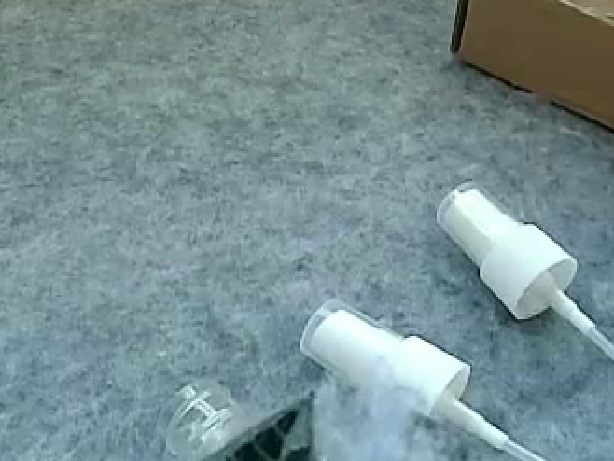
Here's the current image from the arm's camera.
Camera distance of pixel (478, 181), in mm? 276
What depth does the camera see pixel (501, 333) at, in mm? 235
Please give distance of pixel (497, 165) from pixel (529, 135). Use mm. 20
